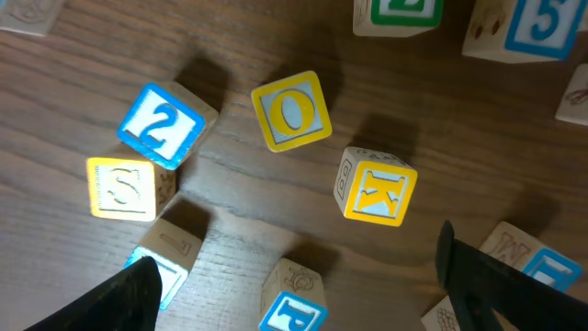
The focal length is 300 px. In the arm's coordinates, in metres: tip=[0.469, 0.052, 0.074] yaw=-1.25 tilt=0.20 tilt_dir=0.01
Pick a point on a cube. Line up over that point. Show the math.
Cube: at (377, 177)
Where the gripper would land: (282, 190)
Gap right in the picture ≈ 0.045 m
Gap up in the picture ≈ 0.016 m
Picture right, in the arm's axes = (cos(yaw), sin(yaw)) = (cos(-1.25), sin(-1.25)) = (0.315, -0.949)
Picture up, in the arm's axes = (-sin(yaw), cos(yaw)) = (0.949, 0.315)
Move = gap right × picture right + gap up × picture up = 0.045 × (0.315, -0.949) + 0.016 × (0.949, 0.315) = (0.029, -0.038) m
Goal = tip + move = (0.469, 0.052) + (0.029, -0.038) = (0.498, 0.014) m
Distance to move = √(0.029² + (-0.038)²) = 0.048 m
Lined up to begin with (within 0.02 m)? 0.048 ≥ 0.02, so no
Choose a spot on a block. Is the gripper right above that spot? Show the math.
Block: at (288, 100)
Where the gripper would land: (282, 190)
Gap right in the picture ≈ 0.002 m
Gap up in the picture ≈ 0.052 m
Picture right, in the arm's axes = (cos(yaw), sin(yaw)) = (cos(-1.25), sin(-1.25)) = (0.315, -0.949)
Picture up, in the arm's axes = (-sin(yaw), cos(yaw)) = (0.949, 0.315)
Move = gap right × picture right + gap up × picture up = 0.002 × (0.315, -0.949) + 0.052 × (0.949, 0.315) = (0.050, 0.014) m
Goal = tip + move = (0.469, 0.052) + (0.050, 0.014) = (0.519, 0.066) m
Distance to move = √(0.050² + 0.014²) = 0.052 m
Lined up (within 0.02 m)? 0.052 ≥ 0.02, so no
